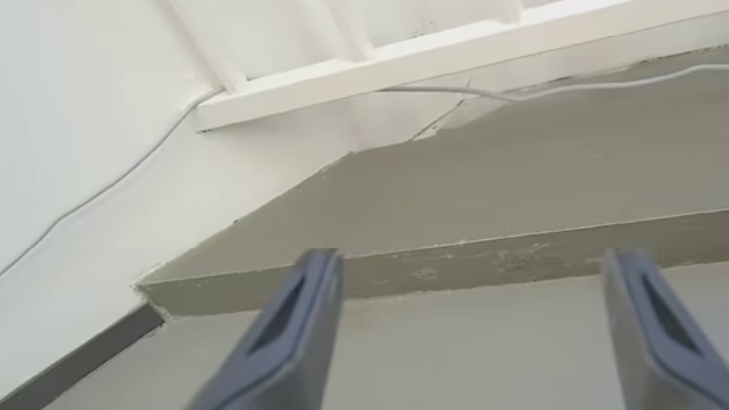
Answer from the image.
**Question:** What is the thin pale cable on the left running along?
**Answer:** The white wall.

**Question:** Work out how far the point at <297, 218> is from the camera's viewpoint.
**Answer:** Maybe 916 millimetres.

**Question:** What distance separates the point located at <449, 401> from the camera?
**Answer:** 648 millimetres.

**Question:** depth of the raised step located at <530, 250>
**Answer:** The camera is 693 millimetres from the raised step located at <530, 250>.

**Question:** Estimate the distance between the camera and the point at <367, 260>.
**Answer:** Maybe 782 millimetres.

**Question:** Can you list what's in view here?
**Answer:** Two gripper fingers, a white wall, a grey painted ledge, a white rail with slats, a thin pale cable and a dark grey strip along the wall.

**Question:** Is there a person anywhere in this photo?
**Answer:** No, nobody is visible.

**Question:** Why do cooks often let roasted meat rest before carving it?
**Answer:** So it keeps more of its juices.

